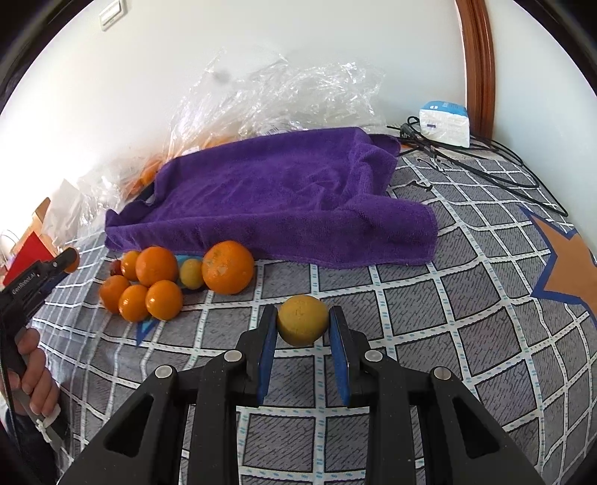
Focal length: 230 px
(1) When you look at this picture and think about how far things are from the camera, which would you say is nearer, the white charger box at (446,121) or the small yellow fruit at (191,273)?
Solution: The small yellow fruit.
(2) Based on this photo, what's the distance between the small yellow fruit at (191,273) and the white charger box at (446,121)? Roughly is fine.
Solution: About 41 centimeters.
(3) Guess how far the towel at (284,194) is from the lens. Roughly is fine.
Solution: About 24 centimeters.
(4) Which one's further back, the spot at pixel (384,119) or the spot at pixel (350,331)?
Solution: The spot at pixel (384,119).
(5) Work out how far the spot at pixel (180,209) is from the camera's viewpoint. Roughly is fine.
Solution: About 27 centimeters.
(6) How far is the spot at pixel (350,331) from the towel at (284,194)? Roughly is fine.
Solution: About 18 centimeters.
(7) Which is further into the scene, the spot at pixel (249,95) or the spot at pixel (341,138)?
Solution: The spot at pixel (249,95).
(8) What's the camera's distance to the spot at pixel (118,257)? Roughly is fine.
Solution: About 24 centimeters.
